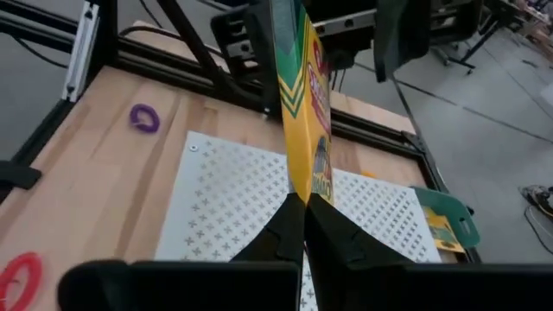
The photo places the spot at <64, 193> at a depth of 35cm.
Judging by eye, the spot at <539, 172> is 326cm from the camera.
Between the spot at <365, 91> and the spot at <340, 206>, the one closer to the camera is the spot at <340, 206>.
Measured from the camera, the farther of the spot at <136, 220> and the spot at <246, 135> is the spot at <246, 135>.
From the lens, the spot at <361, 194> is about 35cm away.
